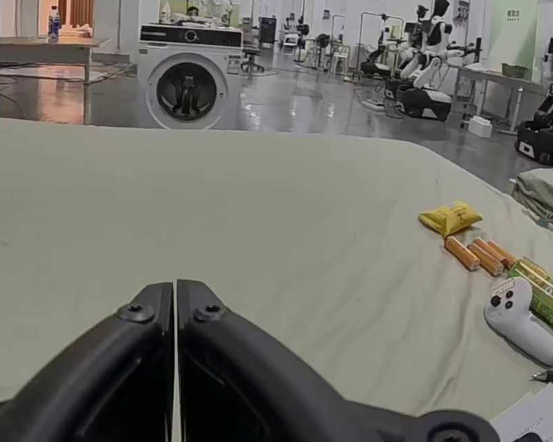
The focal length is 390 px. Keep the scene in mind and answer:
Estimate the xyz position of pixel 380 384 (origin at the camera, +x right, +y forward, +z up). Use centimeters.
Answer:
(10.7, 36.7, -16.3)

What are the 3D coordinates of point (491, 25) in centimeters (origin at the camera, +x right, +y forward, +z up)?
(327.9, 468.8, 249.9)

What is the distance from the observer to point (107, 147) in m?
0.81

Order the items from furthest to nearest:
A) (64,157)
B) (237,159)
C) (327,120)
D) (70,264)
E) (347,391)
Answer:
(327,120)
(237,159)
(64,157)
(70,264)
(347,391)

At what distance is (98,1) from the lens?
214.54 inches

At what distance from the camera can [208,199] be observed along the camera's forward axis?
0.66 m

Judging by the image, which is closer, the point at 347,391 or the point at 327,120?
the point at 347,391

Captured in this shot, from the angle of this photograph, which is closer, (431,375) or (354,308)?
(431,375)

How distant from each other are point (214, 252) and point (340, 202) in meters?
0.30

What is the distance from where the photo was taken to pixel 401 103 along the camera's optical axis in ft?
15.25

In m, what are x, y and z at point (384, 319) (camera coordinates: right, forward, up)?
(0.129, 0.453, -0.118)

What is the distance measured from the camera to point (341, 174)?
0.86 metres

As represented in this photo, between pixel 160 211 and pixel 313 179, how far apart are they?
346mm

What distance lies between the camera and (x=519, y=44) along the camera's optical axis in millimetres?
4199

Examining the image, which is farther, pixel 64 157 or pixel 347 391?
pixel 64 157

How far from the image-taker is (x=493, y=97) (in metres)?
5.32

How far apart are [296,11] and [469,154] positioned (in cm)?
553.2

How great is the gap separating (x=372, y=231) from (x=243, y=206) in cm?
22.0

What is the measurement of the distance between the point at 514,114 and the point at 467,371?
5346mm

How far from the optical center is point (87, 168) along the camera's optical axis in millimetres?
691

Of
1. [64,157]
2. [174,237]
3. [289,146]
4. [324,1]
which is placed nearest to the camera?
[174,237]

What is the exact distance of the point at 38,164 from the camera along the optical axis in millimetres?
661
